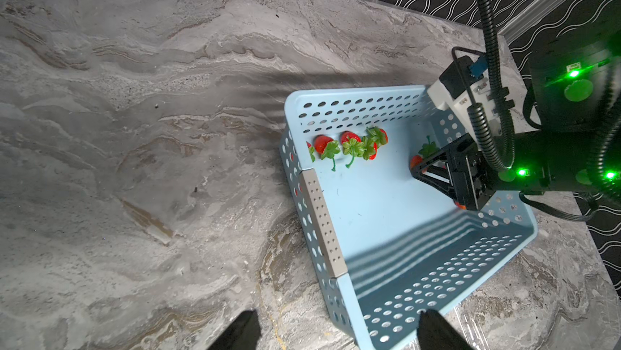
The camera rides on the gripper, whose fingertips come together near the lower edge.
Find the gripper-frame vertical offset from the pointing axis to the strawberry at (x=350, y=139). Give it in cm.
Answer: 0.2 centimeters up
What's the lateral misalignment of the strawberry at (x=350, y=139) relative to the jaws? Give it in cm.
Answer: 1.1 centimeters to the right
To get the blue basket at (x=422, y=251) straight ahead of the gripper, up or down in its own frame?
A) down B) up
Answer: A
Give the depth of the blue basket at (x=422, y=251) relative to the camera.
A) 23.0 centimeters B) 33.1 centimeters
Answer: B
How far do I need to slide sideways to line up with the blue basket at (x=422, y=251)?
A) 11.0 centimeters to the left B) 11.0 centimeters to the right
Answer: B
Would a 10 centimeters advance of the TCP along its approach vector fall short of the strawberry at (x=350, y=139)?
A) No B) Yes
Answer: B
